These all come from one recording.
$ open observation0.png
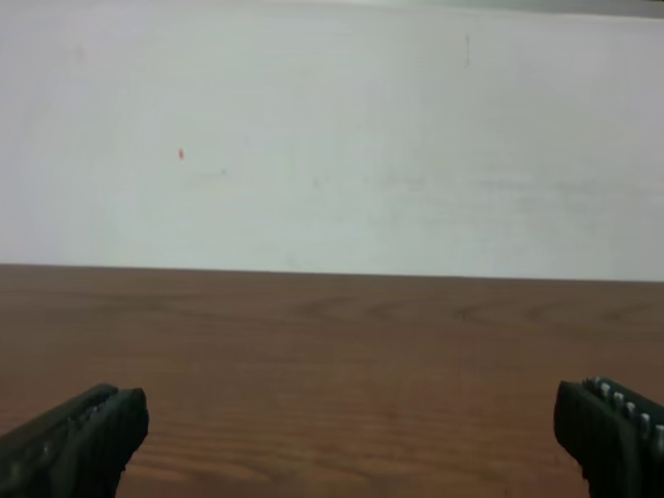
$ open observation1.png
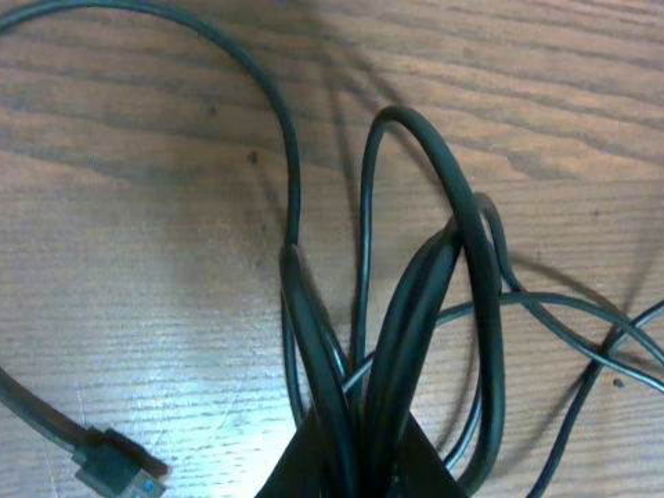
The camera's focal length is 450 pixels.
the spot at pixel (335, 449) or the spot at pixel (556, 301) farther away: The spot at pixel (556, 301).
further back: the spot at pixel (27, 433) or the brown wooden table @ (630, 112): The brown wooden table @ (630, 112).
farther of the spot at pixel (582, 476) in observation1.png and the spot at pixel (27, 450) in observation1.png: The spot at pixel (582, 476) in observation1.png.
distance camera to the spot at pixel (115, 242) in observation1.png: 17.9 cm.
